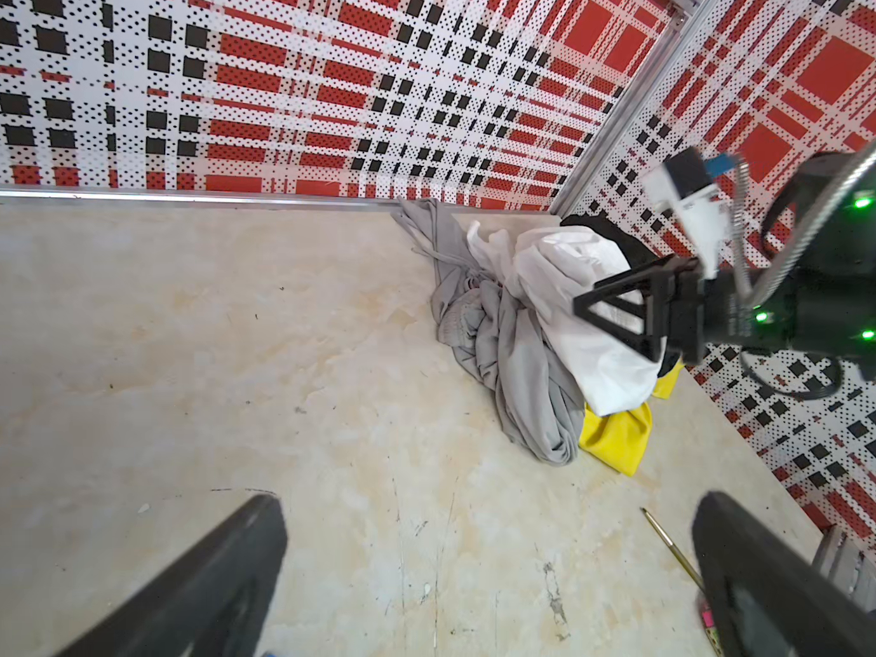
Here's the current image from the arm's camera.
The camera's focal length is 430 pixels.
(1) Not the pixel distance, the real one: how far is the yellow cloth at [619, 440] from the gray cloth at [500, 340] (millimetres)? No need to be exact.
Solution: 197mm.
